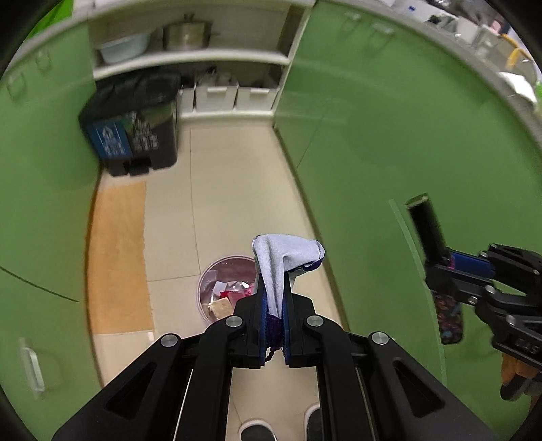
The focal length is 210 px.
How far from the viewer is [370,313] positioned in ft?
1.803

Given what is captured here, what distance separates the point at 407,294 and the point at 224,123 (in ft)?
3.668

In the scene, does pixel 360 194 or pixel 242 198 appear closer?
pixel 360 194

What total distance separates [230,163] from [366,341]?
3.109 ft

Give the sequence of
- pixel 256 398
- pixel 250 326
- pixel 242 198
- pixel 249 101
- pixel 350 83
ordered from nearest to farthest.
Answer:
1. pixel 250 326
2. pixel 350 83
3. pixel 256 398
4. pixel 242 198
5. pixel 249 101

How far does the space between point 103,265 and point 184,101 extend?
82.3cm

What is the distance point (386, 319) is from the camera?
48.1 cm

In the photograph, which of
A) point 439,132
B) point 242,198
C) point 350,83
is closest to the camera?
point 439,132

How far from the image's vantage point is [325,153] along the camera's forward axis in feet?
2.218

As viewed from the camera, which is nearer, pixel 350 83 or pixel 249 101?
pixel 350 83

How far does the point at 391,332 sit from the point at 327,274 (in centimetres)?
35.9

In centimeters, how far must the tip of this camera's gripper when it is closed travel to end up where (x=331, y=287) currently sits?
69.2

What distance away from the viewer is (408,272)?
40.8cm

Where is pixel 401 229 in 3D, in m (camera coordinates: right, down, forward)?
(0.299, -0.001, 0.423)

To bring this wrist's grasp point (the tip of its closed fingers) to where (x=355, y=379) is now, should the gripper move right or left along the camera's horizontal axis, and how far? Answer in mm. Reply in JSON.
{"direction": "right", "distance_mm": 25}

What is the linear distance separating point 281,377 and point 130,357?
52.1 centimetres

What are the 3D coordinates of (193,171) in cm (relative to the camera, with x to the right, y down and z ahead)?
(-35.7, -25.9, 85.2)

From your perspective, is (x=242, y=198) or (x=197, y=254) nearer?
(x=197, y=254)

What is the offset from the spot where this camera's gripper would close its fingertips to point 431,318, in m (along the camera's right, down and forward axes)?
(0.354, 0.164, 0.205)

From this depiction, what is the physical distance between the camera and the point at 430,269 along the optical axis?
0.334 ft

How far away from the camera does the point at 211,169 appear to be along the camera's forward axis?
876mm

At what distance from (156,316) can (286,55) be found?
1260mm

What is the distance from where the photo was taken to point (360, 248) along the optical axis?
574mm

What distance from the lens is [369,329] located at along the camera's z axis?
550 mm

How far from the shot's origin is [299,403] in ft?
1.758

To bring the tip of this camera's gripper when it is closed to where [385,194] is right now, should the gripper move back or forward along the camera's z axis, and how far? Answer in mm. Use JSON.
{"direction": "forward", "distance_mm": 325}

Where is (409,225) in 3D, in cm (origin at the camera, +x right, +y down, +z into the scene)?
(30.5, -1.0, 39.6)
